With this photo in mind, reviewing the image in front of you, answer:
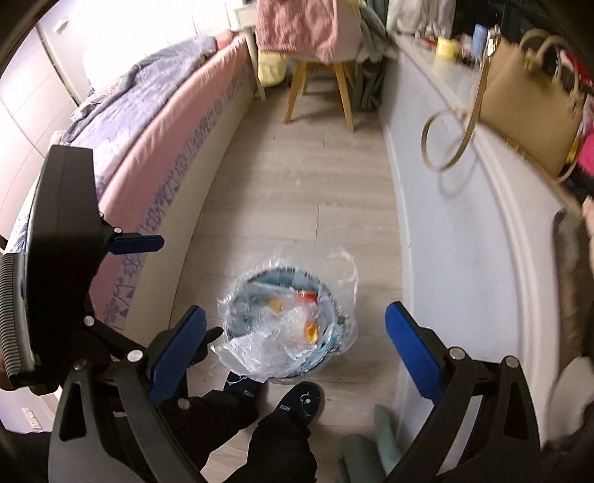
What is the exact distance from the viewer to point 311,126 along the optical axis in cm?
113.7

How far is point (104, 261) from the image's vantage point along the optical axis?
430 mm

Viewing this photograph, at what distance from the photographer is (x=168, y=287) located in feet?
2.469

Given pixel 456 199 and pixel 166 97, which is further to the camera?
pixel 166 97

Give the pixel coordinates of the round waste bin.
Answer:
(287,323)

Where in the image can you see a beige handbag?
[526,108]

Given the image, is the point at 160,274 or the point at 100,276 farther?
the point at 160,274

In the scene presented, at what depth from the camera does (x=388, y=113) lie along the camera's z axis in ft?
3.102

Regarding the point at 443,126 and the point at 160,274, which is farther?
the point at 160,274

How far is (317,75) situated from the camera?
139.1cm

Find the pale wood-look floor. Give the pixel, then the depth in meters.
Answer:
[297, 193], 0.947 meters

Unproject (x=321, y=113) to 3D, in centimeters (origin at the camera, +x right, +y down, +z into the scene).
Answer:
(16.6, -80.2, 119.2)

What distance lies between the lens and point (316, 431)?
22.33 inches

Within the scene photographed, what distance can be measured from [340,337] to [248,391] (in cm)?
40.8

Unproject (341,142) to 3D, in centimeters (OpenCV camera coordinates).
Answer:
(24.4, -53.1, 106.2)

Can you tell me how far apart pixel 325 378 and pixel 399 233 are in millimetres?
603

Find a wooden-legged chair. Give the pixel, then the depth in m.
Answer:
[342,91], 0.918 m

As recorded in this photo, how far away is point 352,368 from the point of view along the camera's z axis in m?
0.648

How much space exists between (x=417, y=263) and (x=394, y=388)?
43.4 cm

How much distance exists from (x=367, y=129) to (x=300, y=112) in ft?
1.374

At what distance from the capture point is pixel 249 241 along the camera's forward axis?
87.4 centimetres
